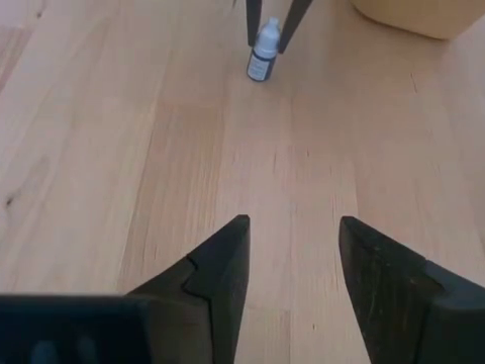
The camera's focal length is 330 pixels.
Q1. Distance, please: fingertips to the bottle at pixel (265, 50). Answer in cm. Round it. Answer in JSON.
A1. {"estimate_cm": 16}

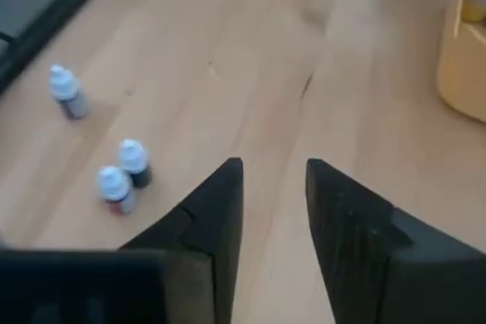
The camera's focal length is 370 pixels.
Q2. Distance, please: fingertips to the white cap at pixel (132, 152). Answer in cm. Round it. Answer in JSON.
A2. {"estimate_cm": 13}

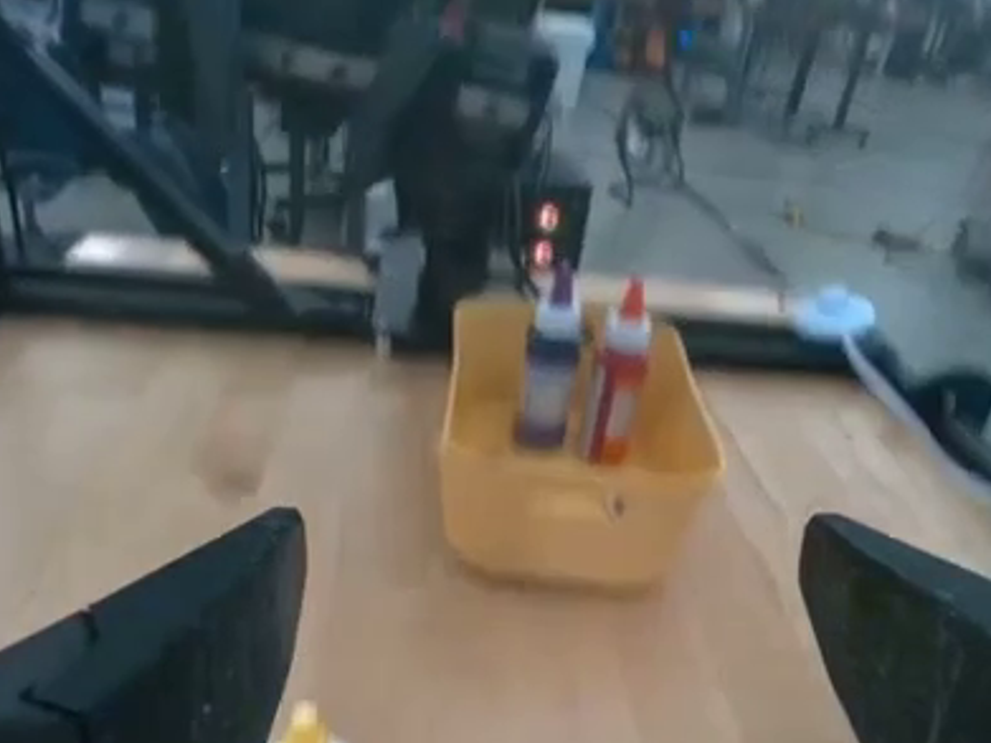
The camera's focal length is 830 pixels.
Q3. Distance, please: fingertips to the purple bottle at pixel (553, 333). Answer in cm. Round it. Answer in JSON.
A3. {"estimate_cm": 37}

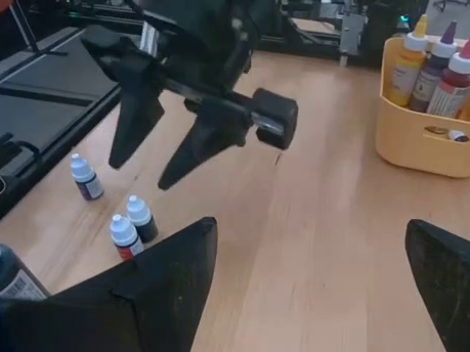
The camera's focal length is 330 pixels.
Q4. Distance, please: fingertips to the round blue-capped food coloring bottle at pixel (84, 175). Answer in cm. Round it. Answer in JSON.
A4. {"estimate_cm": 26}

